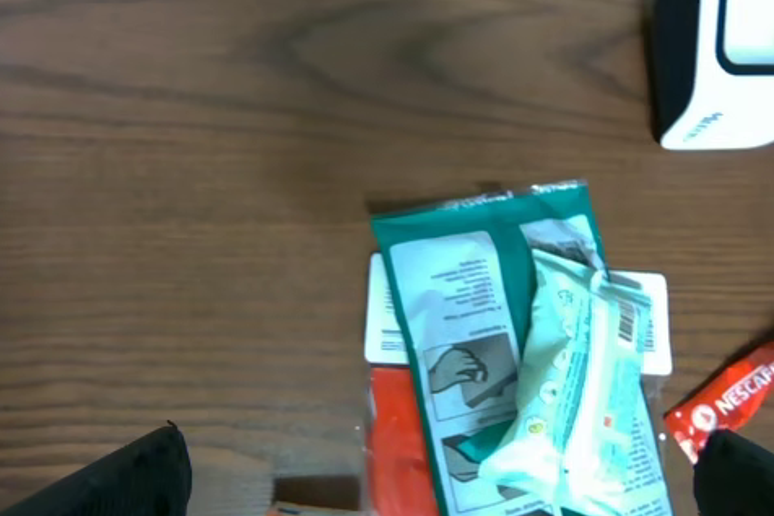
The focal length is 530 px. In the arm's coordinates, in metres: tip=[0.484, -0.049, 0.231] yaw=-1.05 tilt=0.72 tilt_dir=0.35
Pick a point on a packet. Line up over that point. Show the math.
Packet: at (726, 401)
Where the gripper would land: (379, 420)
Offset right in the picture ≈ 0.230 m
Offset up in the picture ≈ 0.013 m
Picture right, in the arm's axes = (cos(yaw), sin(yaw)) = (cos(-1.05), sin(-1.05)) = (0.498, -0.867)
Picture up, in the arm's axes = (-sin(yaw), cos(yaw)) = (0.867, 0.498)
Move = offset right · picture right + offset up · picture up = 0.230 · (0.498, -0.867) + 0.013 · (0.867, 0.498) = (0.126, -0.193) m
Target = tip + move = (0.484, -0.049) + (0.126, -0.193) = (0.610, -0.242) m
Distance to move = √(0.126² + (-0.193)²) = 0.230 m
Lined up to begin with (within 0.02 m)? 0.230 ≥ 0.02, so no
